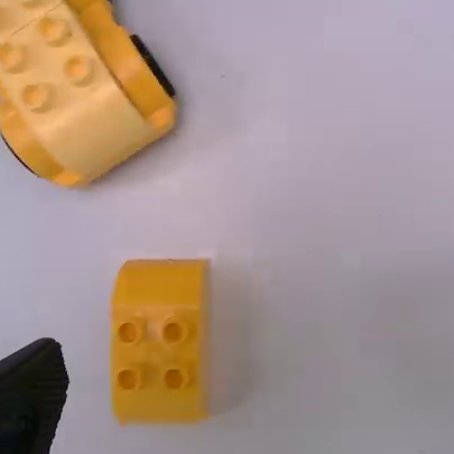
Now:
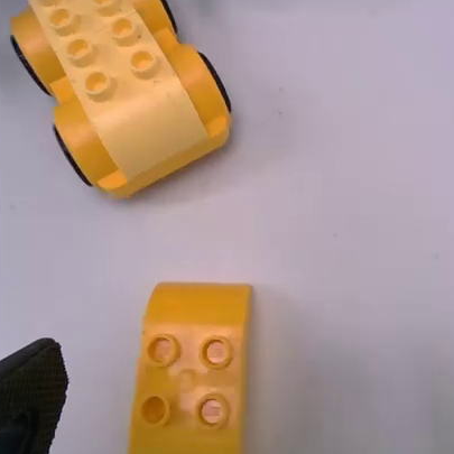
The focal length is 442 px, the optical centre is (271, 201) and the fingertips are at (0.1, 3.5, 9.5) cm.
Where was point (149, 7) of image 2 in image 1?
out of view
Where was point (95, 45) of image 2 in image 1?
[24, 46]
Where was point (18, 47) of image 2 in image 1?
out of view
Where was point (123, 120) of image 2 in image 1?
[66, 128]
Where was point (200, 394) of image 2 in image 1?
[165, 364]
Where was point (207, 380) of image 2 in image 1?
[170, 353]
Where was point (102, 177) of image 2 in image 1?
[53, 176]
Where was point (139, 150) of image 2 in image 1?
[85, 154]
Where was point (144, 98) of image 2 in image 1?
[82, 105]
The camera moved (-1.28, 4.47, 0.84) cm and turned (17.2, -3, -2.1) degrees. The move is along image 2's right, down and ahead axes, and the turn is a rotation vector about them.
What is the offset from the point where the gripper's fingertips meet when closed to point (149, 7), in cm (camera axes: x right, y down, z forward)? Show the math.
In image 1: out of view, so can't triangulate
Estimated depth ≈ 16.5 cm
Right of the camera = (x − centre x) × depth / focal length = (149 − 271) × 16.5 / 442 = -4.6 cm
Down from the camera = (y − centre y) × depth / focal length = (7 − 201) × 16.5 / 442 = -7.2 cm
Offset = (right, down, depth) − fingertips = (-4.6, -7.2, 16.5) − (0.1, 3.5, 9.5) = (-4.7, -10.7, 7.0) cm
Between the fingers? no
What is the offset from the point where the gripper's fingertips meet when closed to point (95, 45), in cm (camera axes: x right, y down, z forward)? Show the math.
In image 1: (24, 46)
Lens distortion: small
Corrected for the turn = (24, 46) rotated by (-17.2, 3, 2.1) degrees = (70, 179)
Disparity in y = 179 − 45 = 134 px
Pixels from centre = 179 − 201 = -22 px
Depth = (focal length × move down − pixels from centre × move ahead) / disparity = (442 × 4.47 − (-22) × 0.84) / 134 = (1975.74 − (-18.48)) / 134 = 1994.22 / 134 = 14.9 cm
Right of the camera = (x − centre x) × depth / focal length = (95 − 271) × 14.9 / 442 = -5.9 cm
Down from the camera = (y − centre y) × depth / focal length = (45 − 201) × 14.9 / 442 = -5.3 cm
Offset = (right, down, depth) − fingertips = (-5.9, -5.3, 14.9) − (0.1, 3.5, 9.5) = (-6.0, -8.8, 5.4) cm
Between the fingers? no
